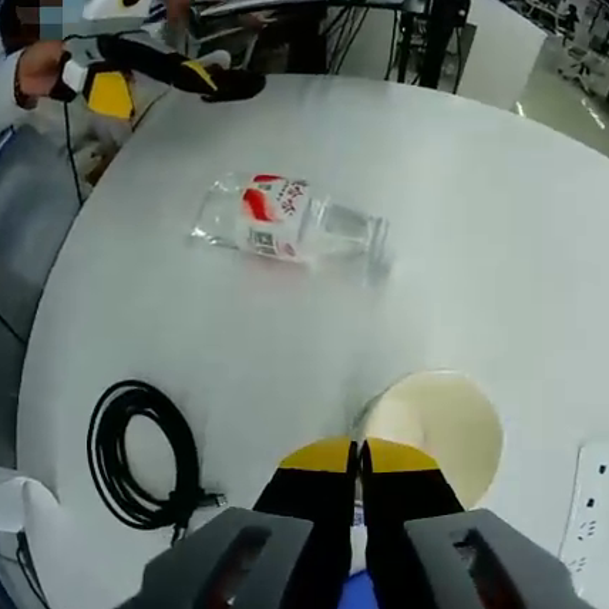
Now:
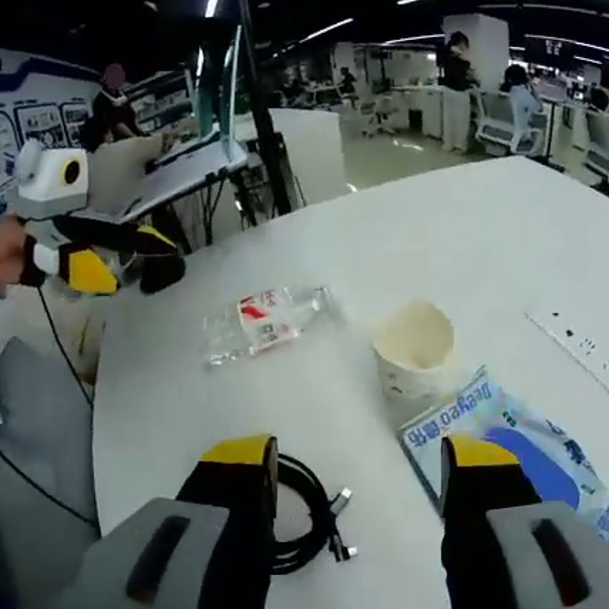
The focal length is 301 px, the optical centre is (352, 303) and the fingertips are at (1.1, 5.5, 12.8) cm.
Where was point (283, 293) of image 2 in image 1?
[312, 207]
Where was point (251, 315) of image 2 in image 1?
[252, 207]
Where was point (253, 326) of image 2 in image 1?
[248, 225]
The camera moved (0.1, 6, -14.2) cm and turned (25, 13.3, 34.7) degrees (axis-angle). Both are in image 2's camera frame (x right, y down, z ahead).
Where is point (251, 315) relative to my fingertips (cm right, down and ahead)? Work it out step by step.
Match in image 1: (252, 207)
Lens distortion: small
Corrected for the turn = (252, 207) rotated by (-25, -13.3, -34.7) degrees = (167, 437)
Disparity in y = 437 - 315 = 122 px
Pixels from centre = 437 - 303 = 134 px
Depth = (focal length * move down - pixels from centre * move ahead) / disparity = (301 * 6 - 134 * (-14.2)) / 122 = (1806 - (-1902.8)) / 122 = 3708.8 / 122 = 30.4 cm
Right of the camera ≈ -10.7 cm
Down from the camera ≈ 1.2 cm
Offset = (right, down, depth) - fingertips = (-10.7, 1.2, 30.4) - (1.1, 5.5, 12.8) = (-11.8, -4.3, 17.6) cm
Is that point where the fingertips would close? no
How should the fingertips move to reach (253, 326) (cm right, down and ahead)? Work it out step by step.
Match in image 1: (248, 225)
Lens distortion: small
Corrected for the turn = (248, 225) rotated by (-25, -13.3, -34.7) degrees = (171, 459)
Disparity in y = 459 - 326 = 133 px
Pixels from centre = 459 - 303 = 156 px
Depth = (focal length * move down - pixels from centre * move ahead) / disparity = (301 * 6 - 156 * (-14.2)) / 133 = (1806 - (-2215.2)) / 133 = 4021.2 / 133 = 30.2 cm
Right of the camera ≈ -10.3 cm
Down from the camera ≈ 2.4 cm
Offset = (right, down, depth) - fingertips = (-10.3, 2.4, 30.2) - (1.1, 5.5, 12.8) = (-11.4, -3.1, 17.4) cm
Is that point where the fingertips would close? no
